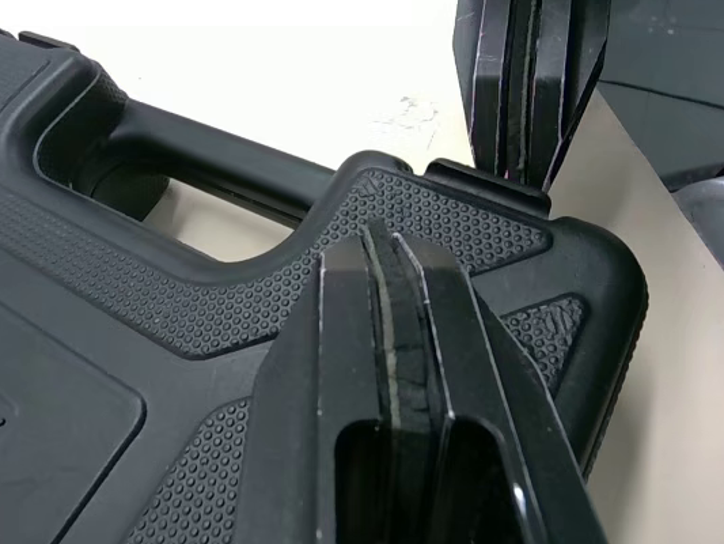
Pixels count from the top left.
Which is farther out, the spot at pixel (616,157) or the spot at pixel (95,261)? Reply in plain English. I'd go with the spot at pixel (616,157).
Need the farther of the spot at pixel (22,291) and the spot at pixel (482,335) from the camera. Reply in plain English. The more distant is the spot at pixel (22,291).
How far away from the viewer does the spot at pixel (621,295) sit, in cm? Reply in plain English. Roughly 9.4 cm from the viewpoint.
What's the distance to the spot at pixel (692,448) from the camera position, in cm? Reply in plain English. The camera is 13.1 cm from the spot at pixel (692,448).
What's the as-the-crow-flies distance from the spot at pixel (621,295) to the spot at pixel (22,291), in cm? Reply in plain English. They're about 12.5 cm apart.
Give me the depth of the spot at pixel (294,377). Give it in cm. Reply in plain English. It's about 6.3 cm away.
